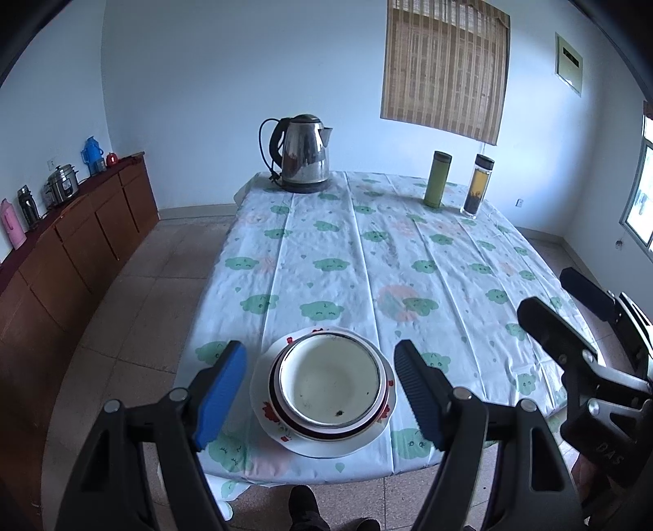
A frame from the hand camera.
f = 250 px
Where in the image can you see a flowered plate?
(373, 433)
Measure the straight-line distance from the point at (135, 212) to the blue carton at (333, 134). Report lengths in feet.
not found
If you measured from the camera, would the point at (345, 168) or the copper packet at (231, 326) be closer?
no copper packet in view
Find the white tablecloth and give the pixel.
(367, 262)
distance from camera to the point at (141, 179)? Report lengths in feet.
6
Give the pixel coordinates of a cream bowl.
(331, 377)
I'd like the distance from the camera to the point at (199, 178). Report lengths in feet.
7
